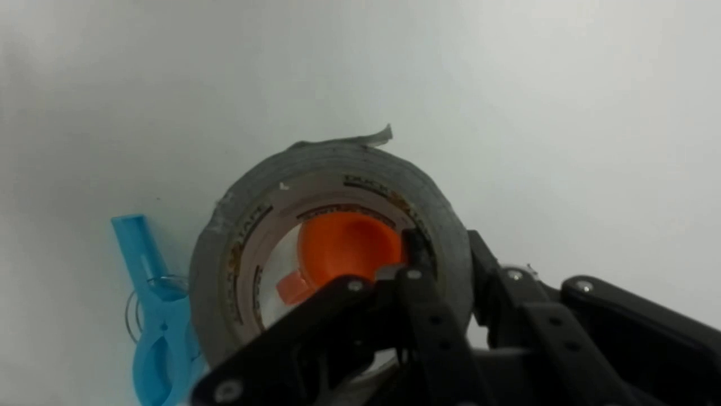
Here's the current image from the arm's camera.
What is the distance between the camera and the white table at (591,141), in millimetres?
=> Approx. 229 millimetres
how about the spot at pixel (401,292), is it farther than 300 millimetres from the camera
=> No
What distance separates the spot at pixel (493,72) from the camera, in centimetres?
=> Approx. 23.0 centimetres
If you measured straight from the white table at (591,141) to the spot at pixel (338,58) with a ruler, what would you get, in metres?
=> Approx. 0.149 metres
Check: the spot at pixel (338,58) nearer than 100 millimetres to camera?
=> No
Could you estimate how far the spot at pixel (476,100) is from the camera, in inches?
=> Approx. 9.1 inches
